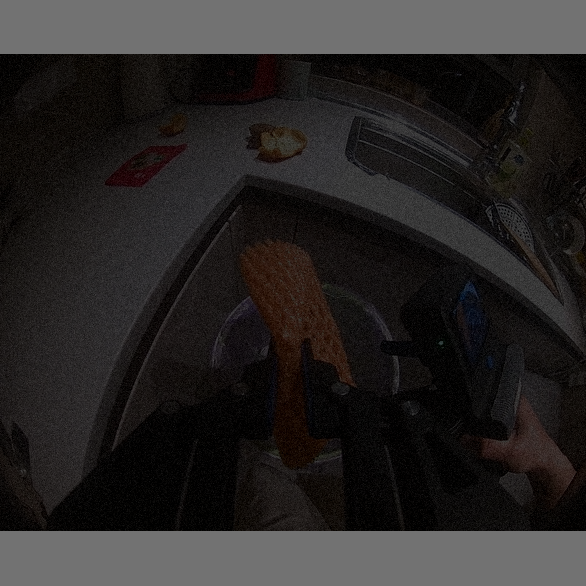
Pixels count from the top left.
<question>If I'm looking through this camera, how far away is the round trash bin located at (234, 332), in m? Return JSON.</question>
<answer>{"result_m": 0.311}</answer>
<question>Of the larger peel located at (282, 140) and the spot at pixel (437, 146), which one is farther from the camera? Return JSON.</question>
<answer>{"result": "spot at pixel (437, 146)"}</answer>
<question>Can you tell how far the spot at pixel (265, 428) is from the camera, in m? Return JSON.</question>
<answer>{"result_m": 0.063}</answer>
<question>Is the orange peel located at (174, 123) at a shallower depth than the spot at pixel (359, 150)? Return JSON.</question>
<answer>{"result": true}</answer>
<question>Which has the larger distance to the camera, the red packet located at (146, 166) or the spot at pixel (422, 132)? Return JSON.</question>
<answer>{"result": "spot at pixel (422, 132)"}</answer>
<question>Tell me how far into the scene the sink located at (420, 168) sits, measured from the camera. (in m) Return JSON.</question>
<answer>{"result_m": 0.528}</answer>
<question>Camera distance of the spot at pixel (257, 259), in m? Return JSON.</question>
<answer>{"result_m": 0.136}</answer>
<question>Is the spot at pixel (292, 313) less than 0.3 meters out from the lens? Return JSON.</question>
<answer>{"result": true}</answer>
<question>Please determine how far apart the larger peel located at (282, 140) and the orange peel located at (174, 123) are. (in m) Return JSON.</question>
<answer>{"result_m": 0.243}</answer>
